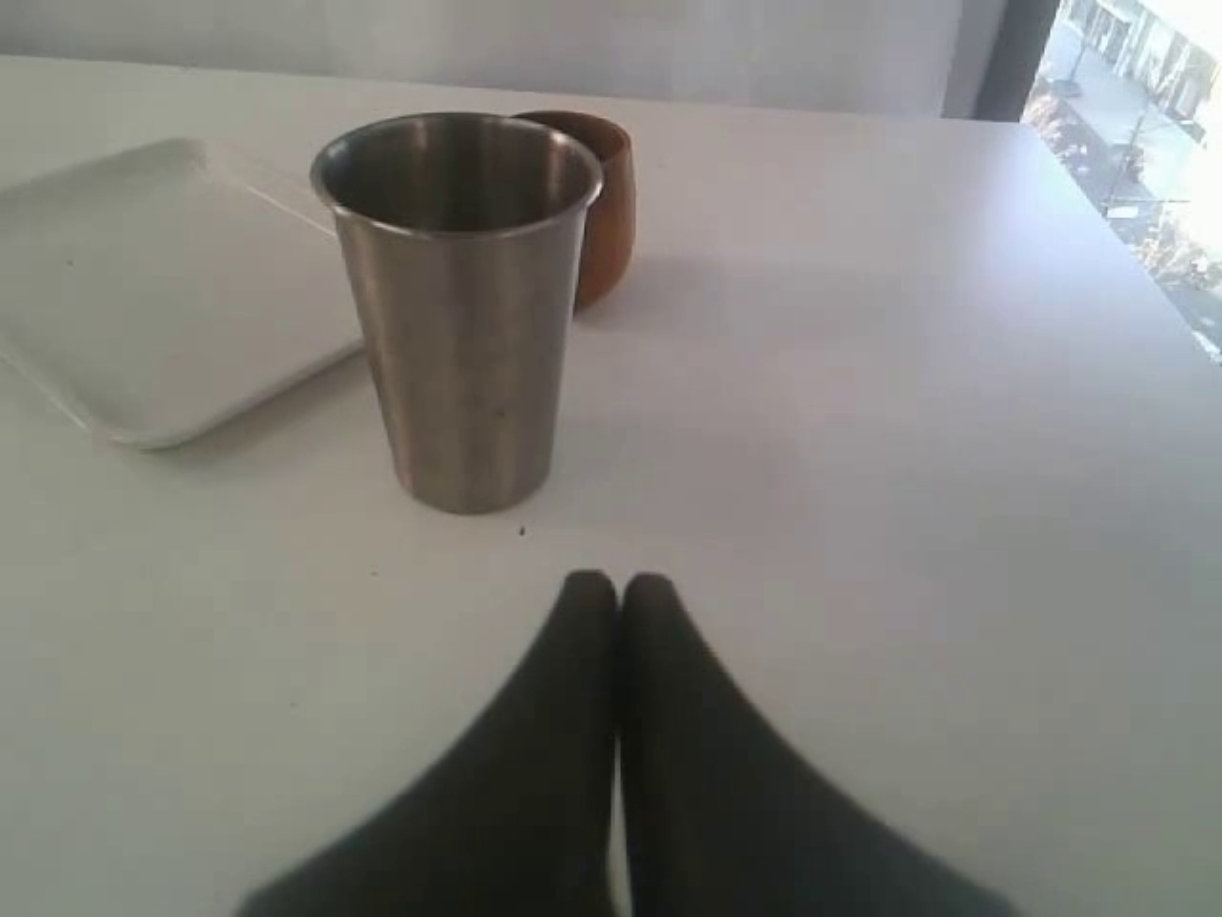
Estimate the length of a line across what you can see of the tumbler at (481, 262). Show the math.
True size ≈ 13.6 cm
Edge pixels: (438, 112), (544, 477)
Apparent size = √((544 − 438)² + (477 − 112)²) = 380 px
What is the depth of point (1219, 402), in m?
0.428
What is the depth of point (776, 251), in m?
0.528
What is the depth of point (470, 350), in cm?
28.8
